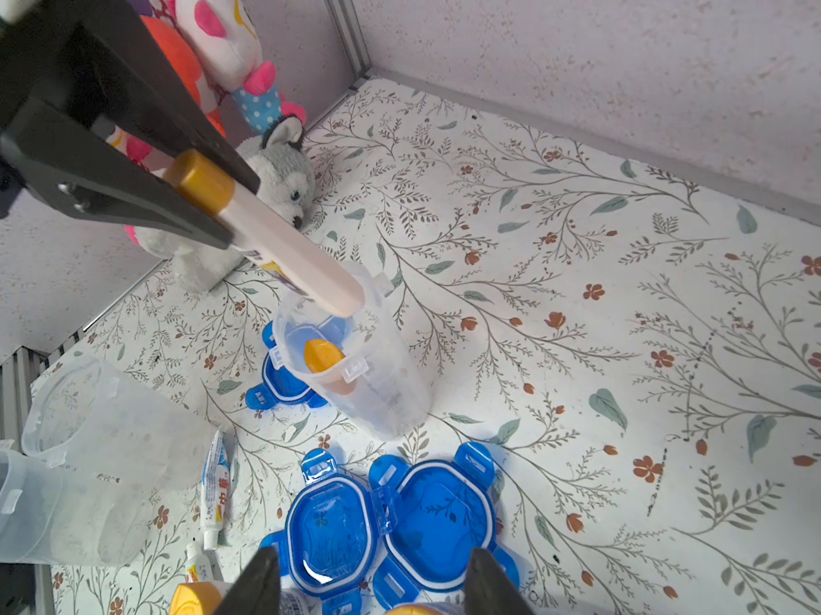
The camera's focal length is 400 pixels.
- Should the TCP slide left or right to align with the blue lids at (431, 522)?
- The blue lids at (431, 522)? right.
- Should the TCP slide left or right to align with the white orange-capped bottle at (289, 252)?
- The white orange-capped bottle at (289, 252)? left.
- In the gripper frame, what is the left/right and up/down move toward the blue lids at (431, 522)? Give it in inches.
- The sideways and vertical offset from the gripper's axis to the blue lids at (431, 522) is 1.7 inches right and 6.4 inches down.
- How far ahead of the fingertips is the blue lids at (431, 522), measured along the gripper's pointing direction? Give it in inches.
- About 6.1 inches.
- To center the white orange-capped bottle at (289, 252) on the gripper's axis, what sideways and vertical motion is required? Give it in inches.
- The gripper should go 1.6 inches left and 1.7 inches up.
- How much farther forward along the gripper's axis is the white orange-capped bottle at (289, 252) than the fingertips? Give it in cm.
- Still 12.1 centimeters.
